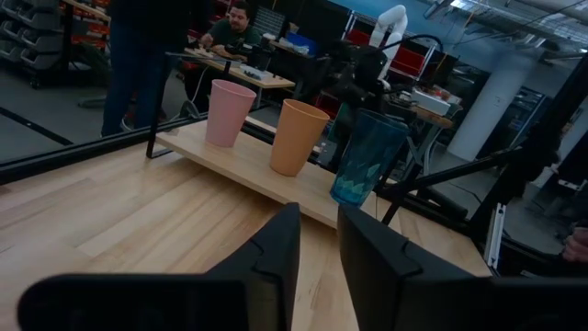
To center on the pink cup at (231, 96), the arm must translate left.
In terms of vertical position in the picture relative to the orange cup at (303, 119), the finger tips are further down.
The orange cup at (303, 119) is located 39 cm from the end effector's fingertips.
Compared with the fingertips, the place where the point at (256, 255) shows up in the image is lower.
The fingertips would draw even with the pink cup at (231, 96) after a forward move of 42 cm.
